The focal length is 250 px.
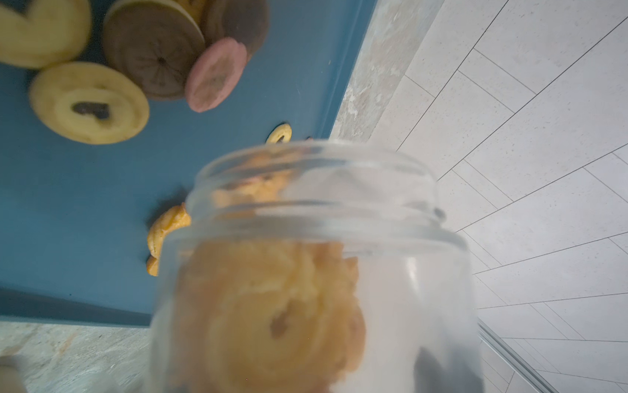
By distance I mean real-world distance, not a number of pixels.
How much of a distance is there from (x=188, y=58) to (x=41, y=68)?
0.038 meters

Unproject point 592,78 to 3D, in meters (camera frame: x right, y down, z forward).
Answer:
(0.376, -0.147, 0.351)

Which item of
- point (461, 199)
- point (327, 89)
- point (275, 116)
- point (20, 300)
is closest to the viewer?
point (20, 300)

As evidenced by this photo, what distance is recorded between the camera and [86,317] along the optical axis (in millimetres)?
160

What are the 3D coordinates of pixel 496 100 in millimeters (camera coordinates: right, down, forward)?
(309, -150, 435)

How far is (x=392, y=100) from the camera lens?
547mm

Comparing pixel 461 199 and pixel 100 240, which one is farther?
pixel 461 199

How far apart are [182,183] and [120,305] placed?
122 mm

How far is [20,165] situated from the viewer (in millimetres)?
84

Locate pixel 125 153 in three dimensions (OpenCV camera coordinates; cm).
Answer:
(-8.5, -1.8, 11.2)

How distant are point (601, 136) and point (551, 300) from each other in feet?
1.380

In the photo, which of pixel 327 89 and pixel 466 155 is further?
pixel 466 155

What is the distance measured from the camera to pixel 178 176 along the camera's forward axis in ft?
0.488

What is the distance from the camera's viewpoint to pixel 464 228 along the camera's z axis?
632 millimetres

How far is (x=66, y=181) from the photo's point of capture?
0.099 m

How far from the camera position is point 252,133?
7.13 inches

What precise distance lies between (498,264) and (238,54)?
0.763 metres

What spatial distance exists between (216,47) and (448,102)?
0.502 meters

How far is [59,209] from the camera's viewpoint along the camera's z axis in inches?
4.11

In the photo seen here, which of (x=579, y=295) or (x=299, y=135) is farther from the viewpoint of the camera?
(x=579, y=295)

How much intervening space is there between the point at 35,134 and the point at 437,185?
0.654m

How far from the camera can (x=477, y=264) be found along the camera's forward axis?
0.673 meters

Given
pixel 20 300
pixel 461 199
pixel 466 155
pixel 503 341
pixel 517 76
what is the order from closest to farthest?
pixel 20 300 < pixel 517 76 < pixel 466 155 < pixel 461 199 < pixel 503 341
